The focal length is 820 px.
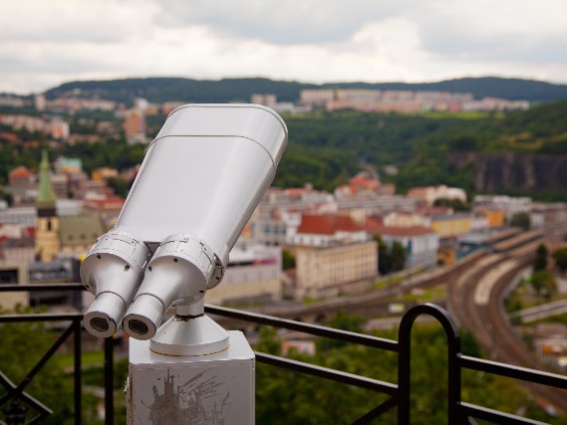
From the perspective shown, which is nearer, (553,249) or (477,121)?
(553,249)

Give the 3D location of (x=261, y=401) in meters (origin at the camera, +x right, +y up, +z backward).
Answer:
(-0.23, -1.99, -8.58)

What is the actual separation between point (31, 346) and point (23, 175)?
151ft

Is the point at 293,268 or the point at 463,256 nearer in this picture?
the point at 293,268

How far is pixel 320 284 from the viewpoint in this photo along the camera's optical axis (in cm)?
3427

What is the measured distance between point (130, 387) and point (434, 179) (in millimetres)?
65242

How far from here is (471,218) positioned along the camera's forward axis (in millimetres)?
49959

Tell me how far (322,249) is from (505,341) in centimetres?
985

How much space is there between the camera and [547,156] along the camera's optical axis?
194 ft

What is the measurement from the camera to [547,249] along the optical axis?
136 ft

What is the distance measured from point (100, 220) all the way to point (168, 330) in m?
37.9

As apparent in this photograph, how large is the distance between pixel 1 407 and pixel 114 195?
1968 inches

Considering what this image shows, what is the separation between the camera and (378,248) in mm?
39210

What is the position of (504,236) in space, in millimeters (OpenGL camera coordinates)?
(13458, -1455, -49504)

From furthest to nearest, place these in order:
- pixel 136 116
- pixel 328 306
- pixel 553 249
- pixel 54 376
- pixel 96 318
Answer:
pixel 136 116 → pixel 553 249 → pixel 328 306 → pixel 54 376 → pixel 96 318

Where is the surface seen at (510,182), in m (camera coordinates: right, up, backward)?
(17.30, 2.28, -61.97)

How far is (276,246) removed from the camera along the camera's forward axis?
1506 inches

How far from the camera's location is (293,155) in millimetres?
61433

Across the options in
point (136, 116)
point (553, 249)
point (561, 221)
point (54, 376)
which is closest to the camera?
point (54, 376)

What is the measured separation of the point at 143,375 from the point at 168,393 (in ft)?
0.15

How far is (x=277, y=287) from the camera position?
1292 inches

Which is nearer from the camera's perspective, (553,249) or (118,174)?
(553,249)

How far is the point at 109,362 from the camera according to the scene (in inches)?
64.5
